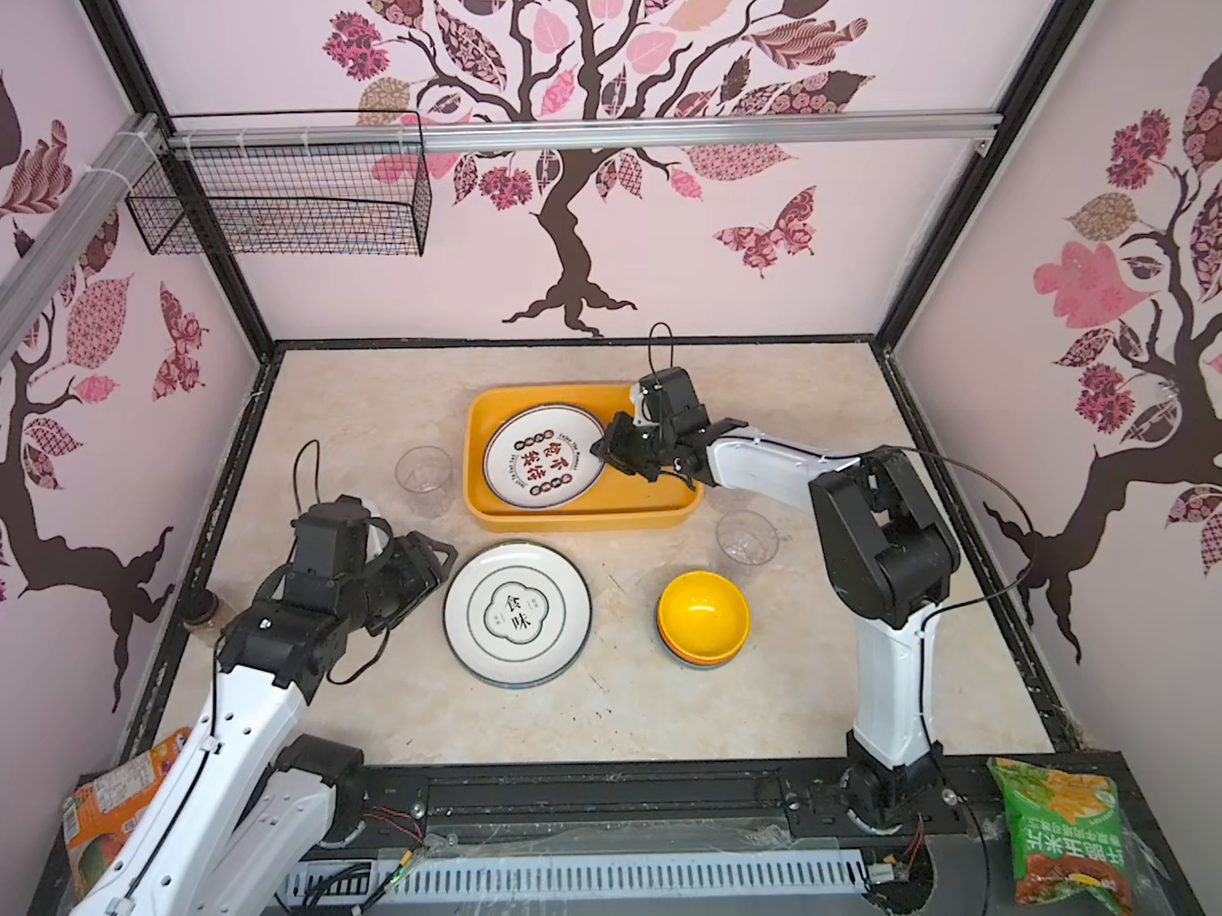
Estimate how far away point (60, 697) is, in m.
0.61
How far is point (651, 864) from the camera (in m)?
0.73
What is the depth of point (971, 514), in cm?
105.3
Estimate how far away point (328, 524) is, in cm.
58.7
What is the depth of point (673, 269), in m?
1.19
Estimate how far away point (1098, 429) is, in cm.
80.5
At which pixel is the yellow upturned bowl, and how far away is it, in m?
(703, 619), 0.873 m
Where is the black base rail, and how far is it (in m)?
(794, 804), 0.754 m
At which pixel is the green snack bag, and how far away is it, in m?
(1068, 840), 0.702 m
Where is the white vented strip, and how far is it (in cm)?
(288, 881), 72.1 cm
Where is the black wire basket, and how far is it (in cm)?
(191, 202), 98.8 cm
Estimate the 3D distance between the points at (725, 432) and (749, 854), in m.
0.47
